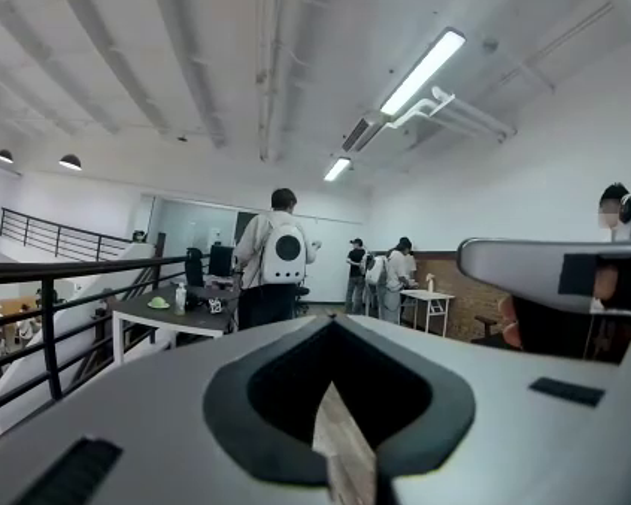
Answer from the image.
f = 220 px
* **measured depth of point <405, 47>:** 5.2ft
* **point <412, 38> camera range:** 4.7ft
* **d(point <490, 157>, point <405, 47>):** 5.8ft
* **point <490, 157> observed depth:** 7.3ft
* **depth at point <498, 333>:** 6.7ft
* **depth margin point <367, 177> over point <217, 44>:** 10.7ft
